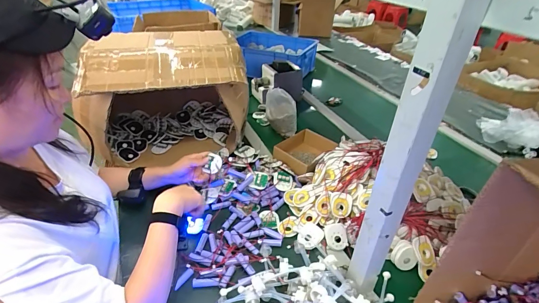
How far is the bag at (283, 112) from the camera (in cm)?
111.6
